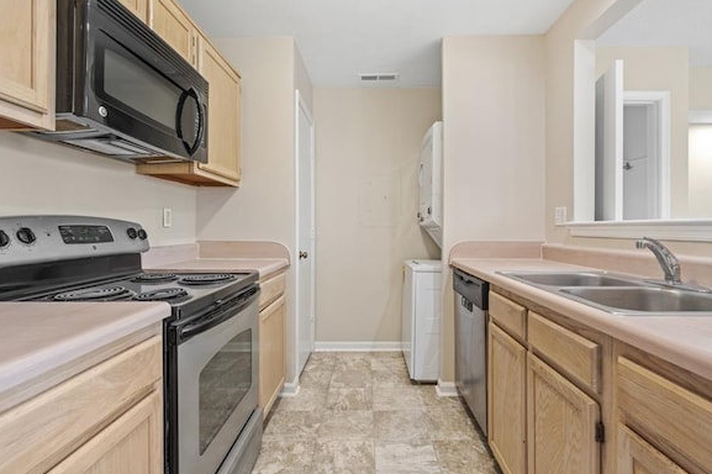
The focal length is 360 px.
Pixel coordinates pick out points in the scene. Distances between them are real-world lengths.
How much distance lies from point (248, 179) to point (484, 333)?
1.83m

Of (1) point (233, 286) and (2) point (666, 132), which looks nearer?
(1) point (233, 286)

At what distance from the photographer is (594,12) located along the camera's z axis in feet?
6.18

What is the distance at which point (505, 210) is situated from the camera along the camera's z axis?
248 centimetres

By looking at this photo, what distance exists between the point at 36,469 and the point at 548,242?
2601 millimetres

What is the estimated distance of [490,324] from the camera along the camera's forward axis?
1714 millimetres

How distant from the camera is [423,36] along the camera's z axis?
2.47 m

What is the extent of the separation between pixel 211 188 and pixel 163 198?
434 mm

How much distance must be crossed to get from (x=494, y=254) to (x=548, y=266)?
0.46 m

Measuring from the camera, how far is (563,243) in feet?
7.27

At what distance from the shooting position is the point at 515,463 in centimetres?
140

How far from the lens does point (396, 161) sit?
3393mm

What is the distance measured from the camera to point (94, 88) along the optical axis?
1100 mm

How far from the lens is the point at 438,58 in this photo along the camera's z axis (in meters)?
2.80

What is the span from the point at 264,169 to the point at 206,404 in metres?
1.67

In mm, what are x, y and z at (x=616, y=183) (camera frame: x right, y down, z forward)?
(1496, -308, 1981)

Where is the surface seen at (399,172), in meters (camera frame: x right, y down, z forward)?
(0.42, -0.62, 3.40)

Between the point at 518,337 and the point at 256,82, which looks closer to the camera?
the point at 518,337

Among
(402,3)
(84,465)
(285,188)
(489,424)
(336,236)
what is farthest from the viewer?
(336,236)

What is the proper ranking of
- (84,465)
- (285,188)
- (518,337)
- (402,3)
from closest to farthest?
(84,465) → (518,337) → (402,3) → (285,188)

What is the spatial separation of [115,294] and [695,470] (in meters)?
1.50

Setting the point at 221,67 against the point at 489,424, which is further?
the point at 221,67

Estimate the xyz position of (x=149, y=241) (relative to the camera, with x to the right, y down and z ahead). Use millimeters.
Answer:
(-1123, 22, 2012)
